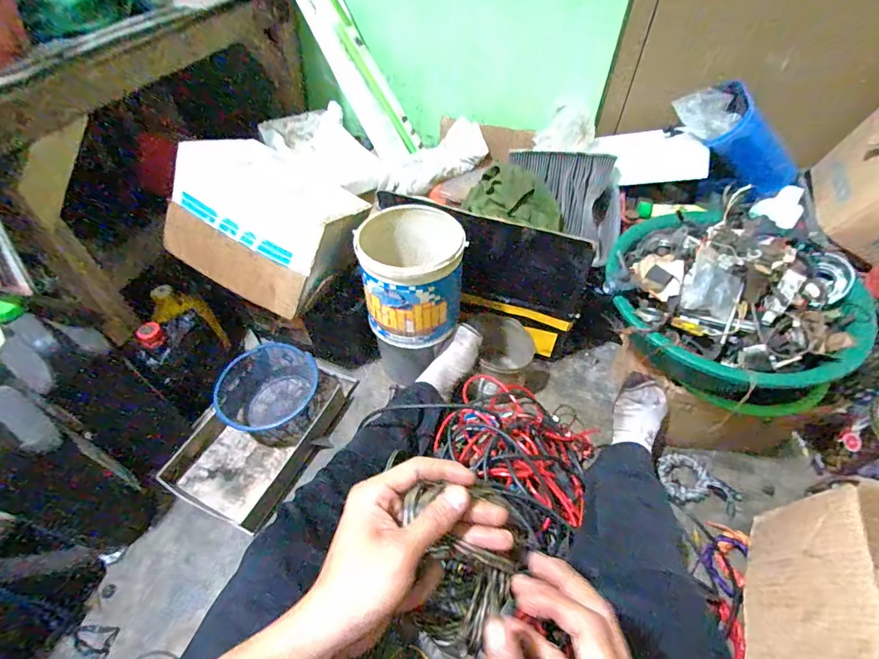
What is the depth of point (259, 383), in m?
0.796
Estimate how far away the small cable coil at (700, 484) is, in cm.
77.0
